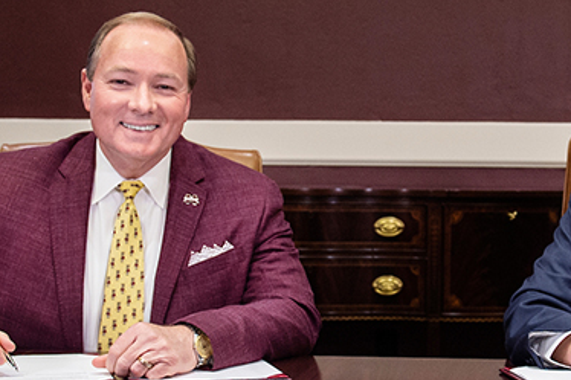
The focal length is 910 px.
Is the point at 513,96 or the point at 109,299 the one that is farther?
the point at 513,96

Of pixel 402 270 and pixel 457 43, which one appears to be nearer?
pixel 402 270

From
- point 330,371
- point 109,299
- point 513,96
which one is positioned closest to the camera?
point 330,371

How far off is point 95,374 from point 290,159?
271 centimetres

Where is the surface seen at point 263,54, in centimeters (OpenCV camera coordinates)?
(-9, -60, 415)

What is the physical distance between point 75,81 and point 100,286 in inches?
95.5

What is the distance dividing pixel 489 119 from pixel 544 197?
755mm

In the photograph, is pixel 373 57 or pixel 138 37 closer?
pixel 138 37

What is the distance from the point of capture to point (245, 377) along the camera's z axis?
4.59ft

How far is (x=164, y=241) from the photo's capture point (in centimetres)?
195

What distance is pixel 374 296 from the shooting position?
340cm

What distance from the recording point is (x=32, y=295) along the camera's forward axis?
194cm

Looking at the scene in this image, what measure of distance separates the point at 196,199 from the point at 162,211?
4.4 inches

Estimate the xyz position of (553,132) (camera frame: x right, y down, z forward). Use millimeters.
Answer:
(1179, -258, 3926)

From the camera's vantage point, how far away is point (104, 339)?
195 centimetres

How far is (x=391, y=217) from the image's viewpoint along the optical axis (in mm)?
3396

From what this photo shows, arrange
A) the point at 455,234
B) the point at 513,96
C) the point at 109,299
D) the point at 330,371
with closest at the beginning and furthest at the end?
the point at 330,371, the point at 109,299, the point at 455,234, the point at 513,96

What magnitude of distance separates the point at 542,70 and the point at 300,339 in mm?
2627

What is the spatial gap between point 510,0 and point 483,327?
1.44 meters

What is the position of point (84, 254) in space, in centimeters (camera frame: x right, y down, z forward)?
(-42, 14, 197)

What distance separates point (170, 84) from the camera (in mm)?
2109

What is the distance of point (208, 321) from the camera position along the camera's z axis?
5.10 ft

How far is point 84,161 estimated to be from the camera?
207 cm
